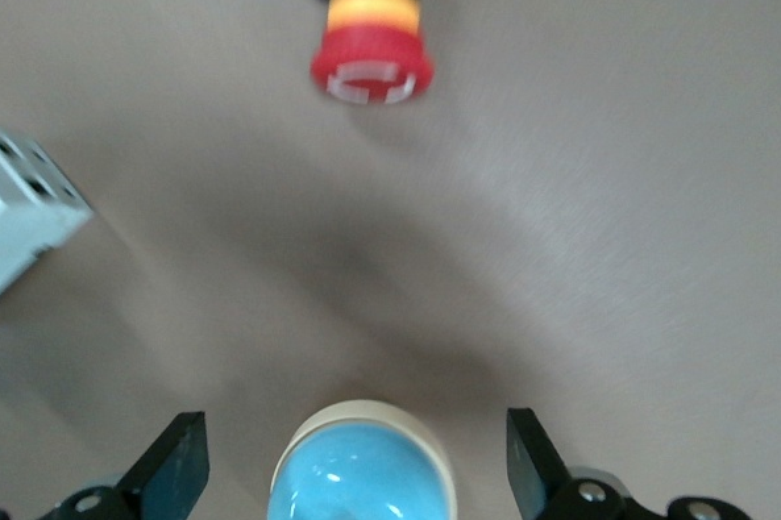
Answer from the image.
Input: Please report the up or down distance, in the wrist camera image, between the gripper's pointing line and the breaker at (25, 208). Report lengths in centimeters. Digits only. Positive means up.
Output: 6.8
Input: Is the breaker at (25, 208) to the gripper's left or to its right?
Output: left
